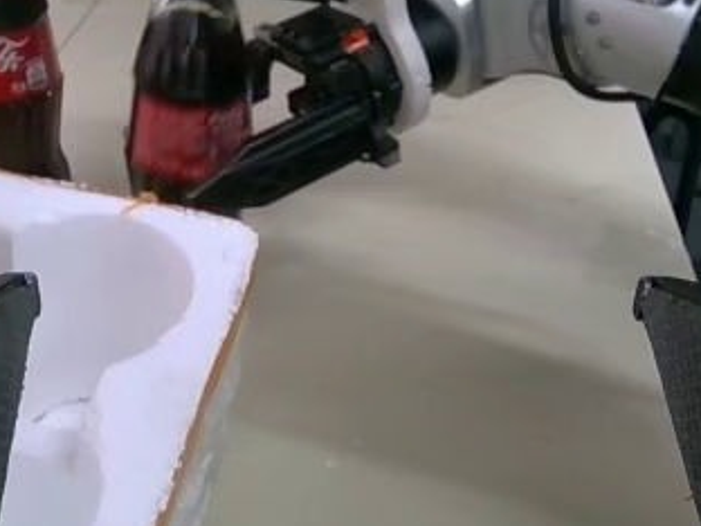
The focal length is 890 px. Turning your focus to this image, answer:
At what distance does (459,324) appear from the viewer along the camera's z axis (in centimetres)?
43.0

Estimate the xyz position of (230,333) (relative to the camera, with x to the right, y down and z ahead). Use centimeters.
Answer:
(-3.6, 2.1, 26.8)

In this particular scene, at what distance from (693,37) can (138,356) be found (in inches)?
10.01

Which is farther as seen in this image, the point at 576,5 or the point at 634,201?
the point at 634,201

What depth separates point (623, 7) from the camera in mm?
367

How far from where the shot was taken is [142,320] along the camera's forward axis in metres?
0.270

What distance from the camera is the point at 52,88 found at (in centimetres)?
41.0

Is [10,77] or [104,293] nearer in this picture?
[104,293]

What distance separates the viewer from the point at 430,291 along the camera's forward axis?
446mm

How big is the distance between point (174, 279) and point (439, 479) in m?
0.143

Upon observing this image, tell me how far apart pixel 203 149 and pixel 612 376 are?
21.1cm

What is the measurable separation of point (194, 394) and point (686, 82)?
24.6 centimetres

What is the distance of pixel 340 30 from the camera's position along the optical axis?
1.272 ft

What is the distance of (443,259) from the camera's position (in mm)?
467

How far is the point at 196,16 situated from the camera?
1.101 ft

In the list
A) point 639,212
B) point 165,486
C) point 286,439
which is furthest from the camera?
point 639,212

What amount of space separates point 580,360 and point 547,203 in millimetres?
129

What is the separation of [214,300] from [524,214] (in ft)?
0.922

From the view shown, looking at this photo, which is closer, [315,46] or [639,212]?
[315,46]

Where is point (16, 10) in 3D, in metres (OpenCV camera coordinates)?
(-0.147, -0.112, 0.379)

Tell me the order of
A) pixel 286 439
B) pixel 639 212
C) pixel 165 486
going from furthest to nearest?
1. pixel 639 212
2. pixel 286 439
3. pixel 165 486

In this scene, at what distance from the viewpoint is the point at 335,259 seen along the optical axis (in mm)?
454

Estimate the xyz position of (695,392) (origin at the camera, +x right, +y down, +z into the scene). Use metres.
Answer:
(0.035, 0.013, 0.096)
